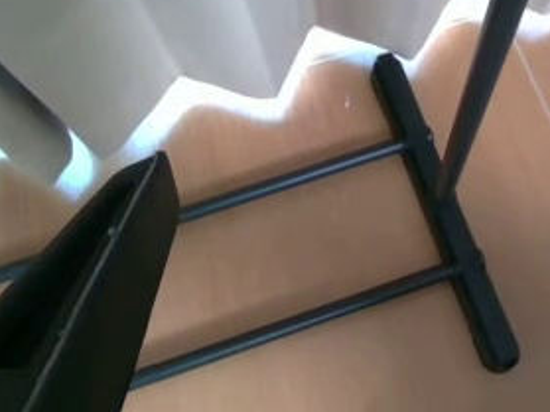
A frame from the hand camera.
Let me know the depth of point (351,192). No need to be exact.
31 inches.

I'd like the distance from the camera to point (521,351). No need to be exact.
27 inches.

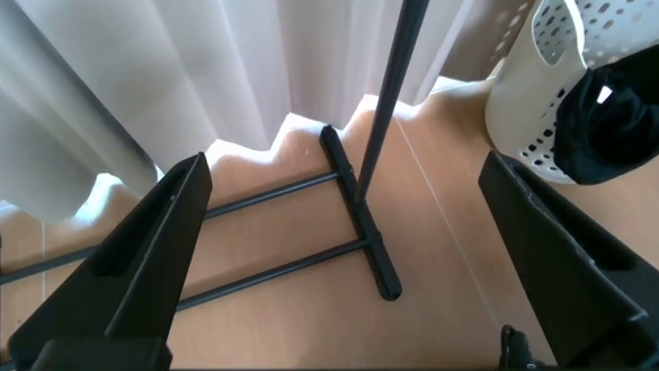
Let me know the depth of point (363,106). No need to be exact.
36 inches.

I'd like the distance from the camera to point (545,139). No need to be exact.
28 inches.

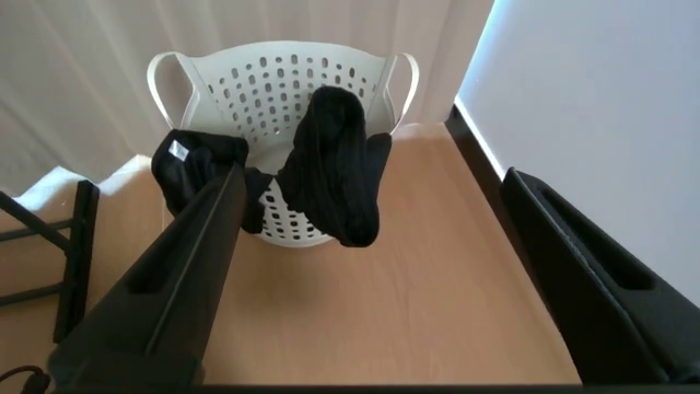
Let me know the depth of point (251,316). No need to be exact.
30 inches.

I'd like the distance from the camera to point (88,276). No need to be exact.
31 inches.

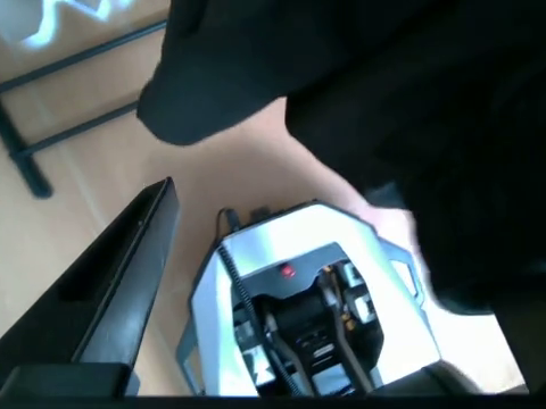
Let me know the depth of point (25,133). No need to be exact.
39 inches.

I'd like the distance from the camera to point (424,341). No need to be exact.
36 inches.

